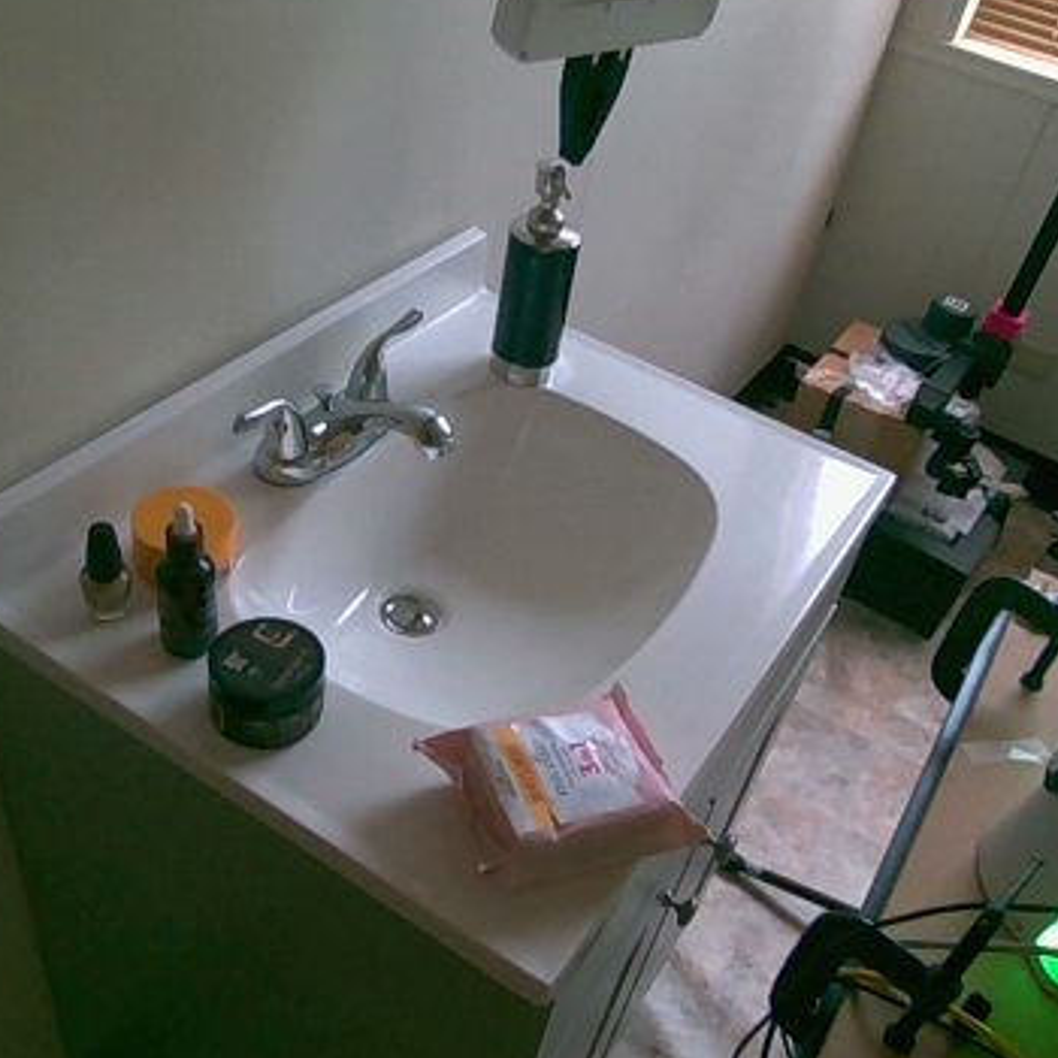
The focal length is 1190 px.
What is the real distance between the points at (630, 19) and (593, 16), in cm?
3.9
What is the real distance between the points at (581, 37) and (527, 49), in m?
0.051
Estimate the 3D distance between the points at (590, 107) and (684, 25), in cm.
9.4
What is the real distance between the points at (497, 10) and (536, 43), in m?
0.036
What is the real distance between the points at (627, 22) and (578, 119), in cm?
8.0
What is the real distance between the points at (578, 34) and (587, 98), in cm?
6.5
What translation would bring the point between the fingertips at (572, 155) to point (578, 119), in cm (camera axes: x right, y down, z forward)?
0.2, -1.4, -3.9
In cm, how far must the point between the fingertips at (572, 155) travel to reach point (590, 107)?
4.9
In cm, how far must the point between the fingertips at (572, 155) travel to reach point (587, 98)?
5.8
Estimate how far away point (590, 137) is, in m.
0.959
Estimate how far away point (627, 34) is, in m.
0.895
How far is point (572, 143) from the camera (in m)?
0.959
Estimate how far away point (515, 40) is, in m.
0.839
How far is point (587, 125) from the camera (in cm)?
94.7
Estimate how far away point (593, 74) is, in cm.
91.2
